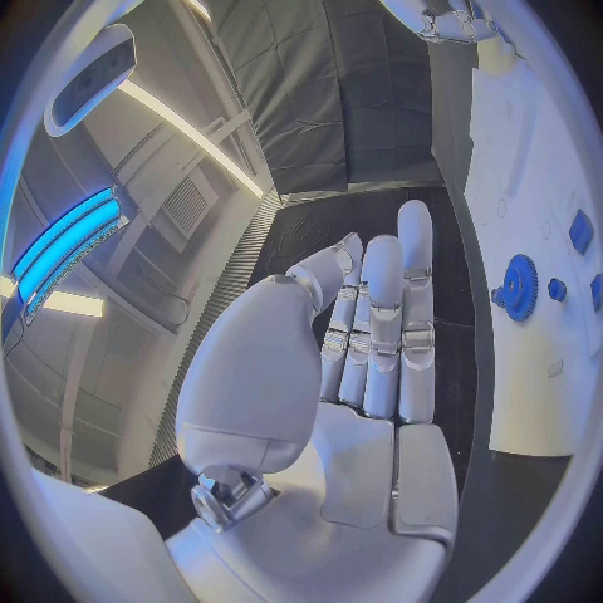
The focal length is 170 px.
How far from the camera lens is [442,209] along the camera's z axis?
2.679 ft

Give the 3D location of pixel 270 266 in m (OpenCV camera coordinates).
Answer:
(-0.250, -0.211, 1.233)

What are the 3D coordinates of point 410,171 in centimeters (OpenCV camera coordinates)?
(74.9, -74.7, 94.3)

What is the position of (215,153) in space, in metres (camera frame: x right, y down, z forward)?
(-0.882, -1.179, 1.314)

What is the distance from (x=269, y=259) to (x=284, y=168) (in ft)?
2.353

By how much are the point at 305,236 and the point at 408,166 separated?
0.867m

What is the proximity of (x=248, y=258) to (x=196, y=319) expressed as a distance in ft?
2.197

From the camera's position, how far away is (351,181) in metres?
1.221

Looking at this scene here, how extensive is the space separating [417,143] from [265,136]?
3.932 ft

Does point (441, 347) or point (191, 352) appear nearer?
point (441, 347)

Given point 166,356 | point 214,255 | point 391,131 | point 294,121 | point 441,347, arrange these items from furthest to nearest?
point 214,255
point 166,356
point 294,121
point 391,131
point 441,347

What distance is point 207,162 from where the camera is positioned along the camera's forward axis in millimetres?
1747

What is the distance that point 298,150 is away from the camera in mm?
1186

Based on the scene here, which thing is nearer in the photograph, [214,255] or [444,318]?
[444,318]

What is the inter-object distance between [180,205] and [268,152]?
111.8 cm

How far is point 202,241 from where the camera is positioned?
5.497ft

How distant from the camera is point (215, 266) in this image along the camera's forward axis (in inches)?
64.22

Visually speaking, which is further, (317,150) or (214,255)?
(214,255)

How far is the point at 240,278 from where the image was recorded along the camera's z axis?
4.420ft

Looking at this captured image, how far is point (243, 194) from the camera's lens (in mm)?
2038

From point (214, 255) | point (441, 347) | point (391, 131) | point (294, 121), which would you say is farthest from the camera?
point (214, 255)

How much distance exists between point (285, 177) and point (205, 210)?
3.544 ft

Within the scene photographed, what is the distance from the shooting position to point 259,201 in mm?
2036
